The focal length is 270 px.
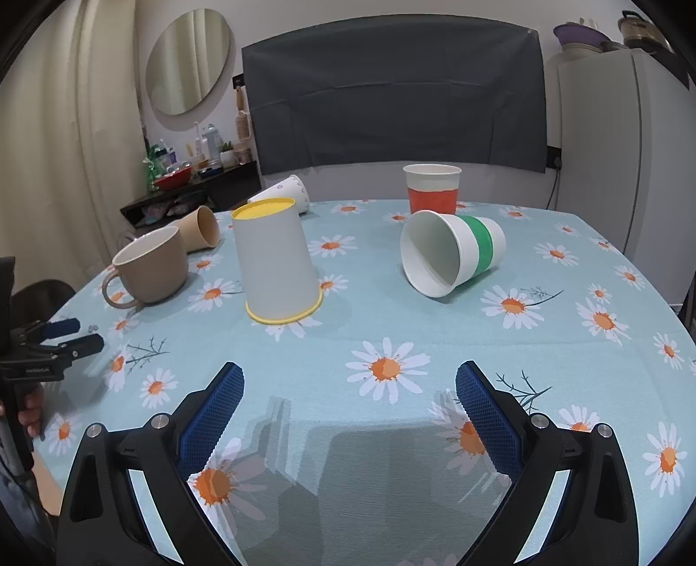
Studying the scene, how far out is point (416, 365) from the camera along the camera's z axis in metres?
0.172

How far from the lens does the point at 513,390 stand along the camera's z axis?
14.1 cm

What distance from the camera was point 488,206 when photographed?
0.450m

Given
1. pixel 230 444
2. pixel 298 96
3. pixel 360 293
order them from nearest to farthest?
1. pixel 230 444
2. pixel 360 293
3. pixel 298 96

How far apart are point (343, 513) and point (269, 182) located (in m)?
1.168

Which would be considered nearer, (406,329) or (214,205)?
(406,329)

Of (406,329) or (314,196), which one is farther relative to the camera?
(314,196)

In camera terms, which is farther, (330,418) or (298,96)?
(298,96)

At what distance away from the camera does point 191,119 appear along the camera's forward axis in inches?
36.94

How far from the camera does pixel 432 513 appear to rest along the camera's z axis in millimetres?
89

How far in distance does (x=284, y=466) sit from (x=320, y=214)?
1.335ft

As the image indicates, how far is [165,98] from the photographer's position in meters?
0.884

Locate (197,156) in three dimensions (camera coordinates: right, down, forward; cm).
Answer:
(-69.5, -59.3, 101.3)

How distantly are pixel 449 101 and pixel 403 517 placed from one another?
1.046 metres

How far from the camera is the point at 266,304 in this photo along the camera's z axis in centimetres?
21.7

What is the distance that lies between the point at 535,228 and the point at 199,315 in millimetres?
478

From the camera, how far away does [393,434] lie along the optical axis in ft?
0.430

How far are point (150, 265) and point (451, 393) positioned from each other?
30.6 centimetres

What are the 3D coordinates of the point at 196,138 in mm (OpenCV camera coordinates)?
(-695, -674, 978)

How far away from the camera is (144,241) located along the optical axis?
0.955 feet

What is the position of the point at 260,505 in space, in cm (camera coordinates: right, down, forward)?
(-4.5, 11.4, 9.8)

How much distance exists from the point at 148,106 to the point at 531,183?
185.9cm

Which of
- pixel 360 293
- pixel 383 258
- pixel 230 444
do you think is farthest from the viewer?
pixel 383 258
